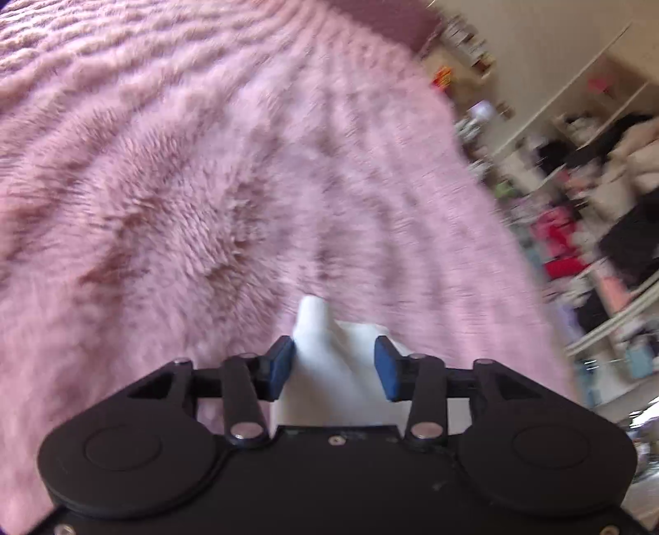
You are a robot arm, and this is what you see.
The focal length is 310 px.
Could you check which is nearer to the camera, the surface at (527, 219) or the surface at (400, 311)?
surface at (400, 311)
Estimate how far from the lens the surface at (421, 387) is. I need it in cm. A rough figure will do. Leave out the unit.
8
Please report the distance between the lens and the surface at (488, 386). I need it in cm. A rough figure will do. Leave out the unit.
8
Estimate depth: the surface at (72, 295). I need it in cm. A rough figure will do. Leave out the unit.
11
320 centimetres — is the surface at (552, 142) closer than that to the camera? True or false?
True.
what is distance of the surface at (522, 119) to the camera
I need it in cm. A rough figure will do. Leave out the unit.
188
